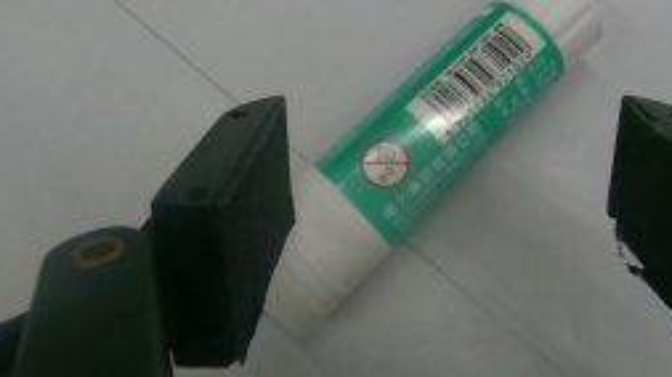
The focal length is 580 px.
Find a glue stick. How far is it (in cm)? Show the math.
Location: (367, 192)
Endpoints: (381, 105), (456, 180)
Span in pixels = √((456 − 381)² + (180 − 105)²) = 106 px
True span ≈ 2.3 cm
Depth = focal length × true span ÷ span in pixels = 580 × 2.3 ÷ 106 = 12.6 cm
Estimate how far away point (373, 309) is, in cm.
13.2
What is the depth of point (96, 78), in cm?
15.3
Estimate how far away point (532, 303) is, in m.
0.131
